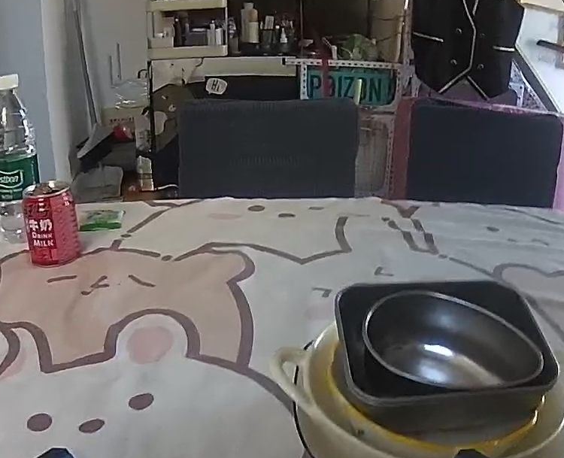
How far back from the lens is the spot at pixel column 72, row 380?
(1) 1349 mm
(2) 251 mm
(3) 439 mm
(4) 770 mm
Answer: (3)
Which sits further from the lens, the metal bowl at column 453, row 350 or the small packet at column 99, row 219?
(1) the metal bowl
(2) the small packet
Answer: (2)
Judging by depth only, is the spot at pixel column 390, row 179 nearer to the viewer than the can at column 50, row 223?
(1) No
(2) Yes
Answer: (1)
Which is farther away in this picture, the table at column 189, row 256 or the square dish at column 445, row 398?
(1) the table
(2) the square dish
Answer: (1)
